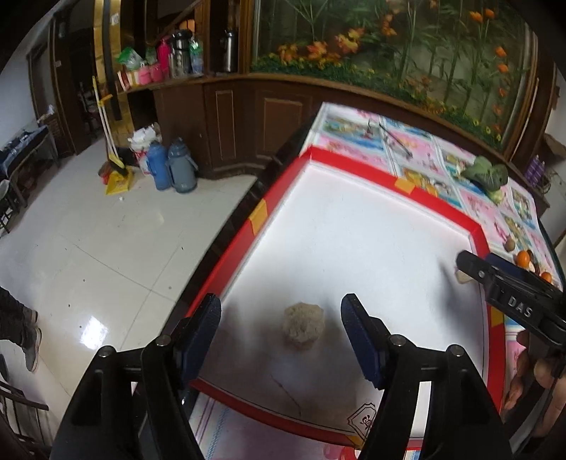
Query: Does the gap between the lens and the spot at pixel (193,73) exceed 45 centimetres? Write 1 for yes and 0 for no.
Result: 1
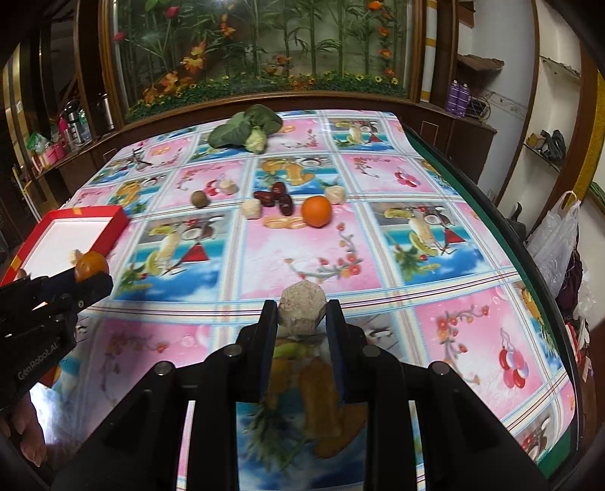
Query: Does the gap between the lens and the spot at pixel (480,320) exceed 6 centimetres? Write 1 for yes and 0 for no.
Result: 1
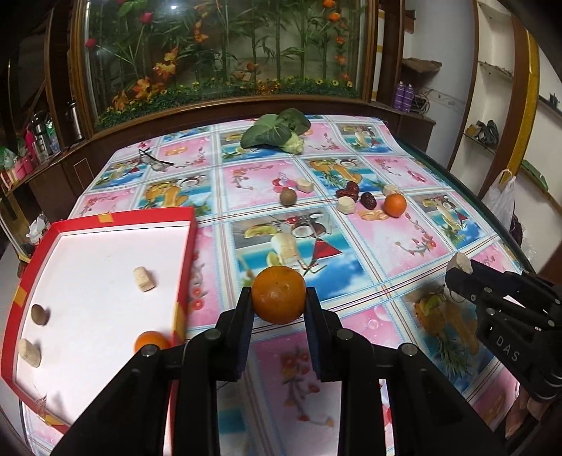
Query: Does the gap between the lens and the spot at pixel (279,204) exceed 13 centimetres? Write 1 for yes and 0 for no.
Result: 1
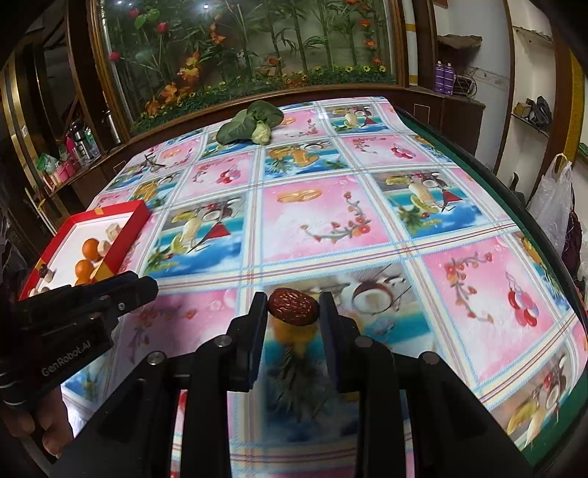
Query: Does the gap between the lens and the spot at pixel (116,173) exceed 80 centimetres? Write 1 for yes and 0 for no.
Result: 1
